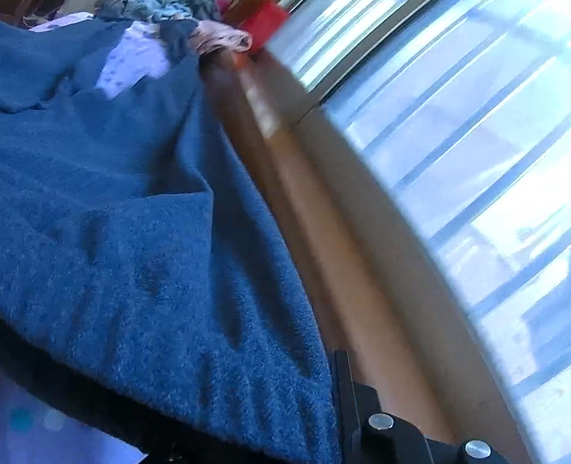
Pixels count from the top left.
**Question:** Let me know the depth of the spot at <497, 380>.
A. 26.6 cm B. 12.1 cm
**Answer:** A. 26.6 cm

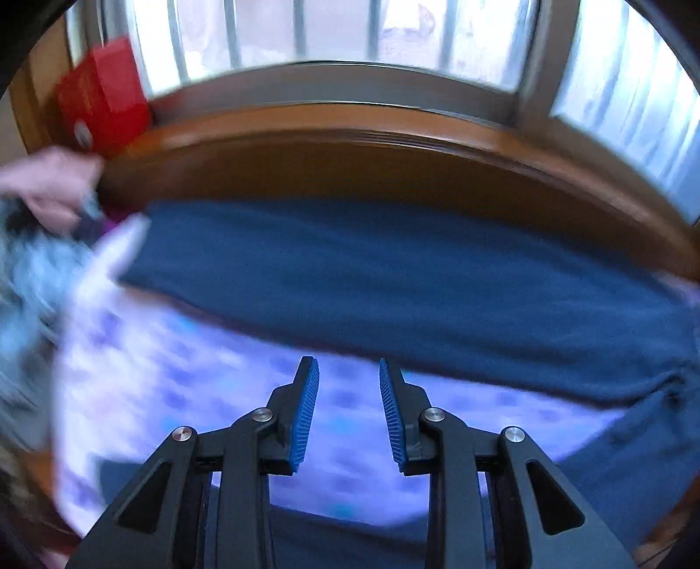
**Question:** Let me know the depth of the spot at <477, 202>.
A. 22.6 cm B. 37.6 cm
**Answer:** A. 22.6 cm

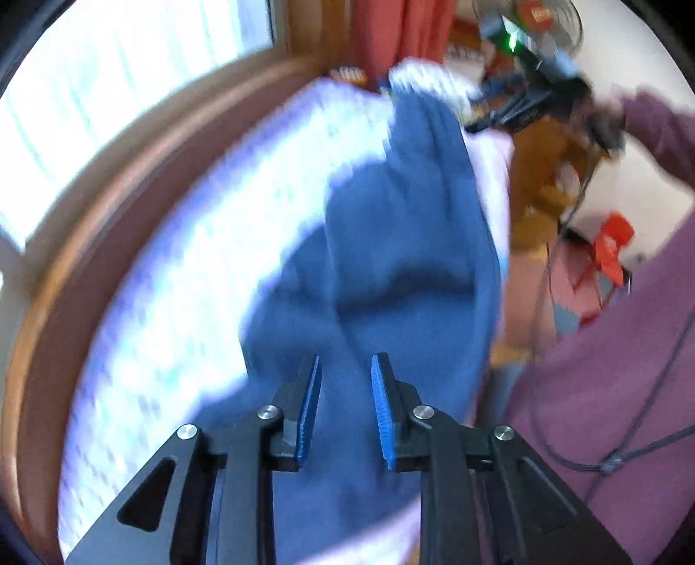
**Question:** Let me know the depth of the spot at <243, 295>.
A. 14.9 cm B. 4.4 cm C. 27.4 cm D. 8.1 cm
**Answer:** C. 27.4 cm

